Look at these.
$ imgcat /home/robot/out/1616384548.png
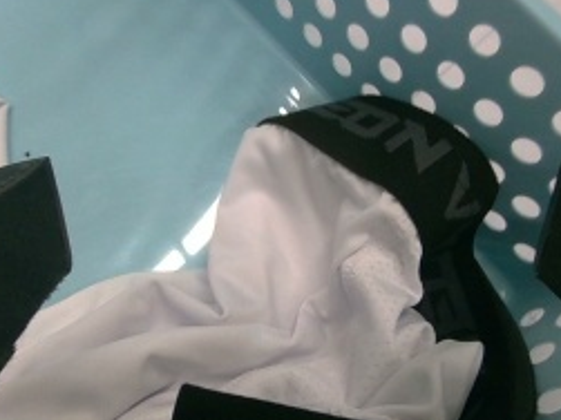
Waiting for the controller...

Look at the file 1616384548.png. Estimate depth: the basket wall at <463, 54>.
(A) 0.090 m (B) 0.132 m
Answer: B
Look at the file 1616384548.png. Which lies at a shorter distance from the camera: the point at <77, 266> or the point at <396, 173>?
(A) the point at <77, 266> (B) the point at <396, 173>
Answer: B
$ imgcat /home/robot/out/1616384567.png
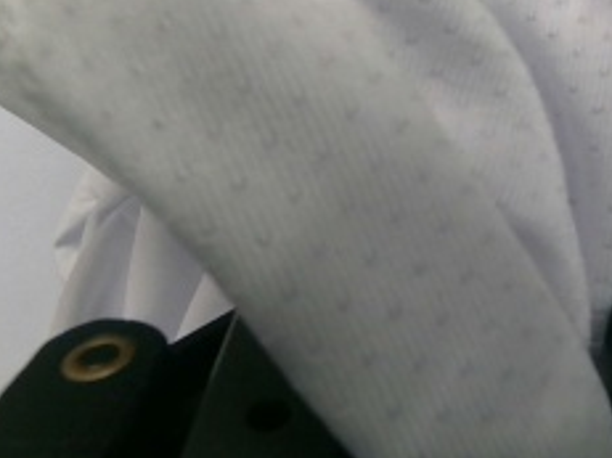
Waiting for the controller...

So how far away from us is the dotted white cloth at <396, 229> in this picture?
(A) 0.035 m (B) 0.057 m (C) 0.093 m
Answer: B
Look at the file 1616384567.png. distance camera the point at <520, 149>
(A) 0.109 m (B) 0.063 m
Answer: B
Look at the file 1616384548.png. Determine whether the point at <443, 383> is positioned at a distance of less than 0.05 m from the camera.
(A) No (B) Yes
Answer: A
